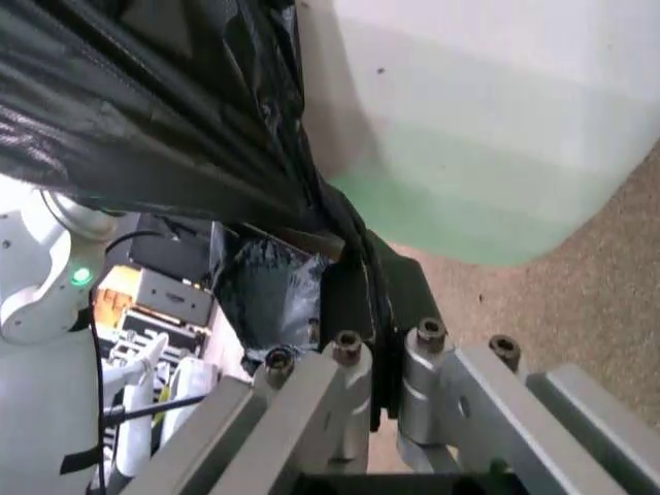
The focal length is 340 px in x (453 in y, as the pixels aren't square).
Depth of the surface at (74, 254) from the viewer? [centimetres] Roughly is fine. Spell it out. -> Thirty-one centimetres
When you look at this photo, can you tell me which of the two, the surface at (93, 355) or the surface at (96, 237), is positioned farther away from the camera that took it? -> The surface at (93, 355)
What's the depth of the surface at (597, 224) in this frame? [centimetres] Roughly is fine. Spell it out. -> Thirty-four centimetres
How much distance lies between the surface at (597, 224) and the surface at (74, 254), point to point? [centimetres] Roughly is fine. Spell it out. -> Fifty-two centimetres
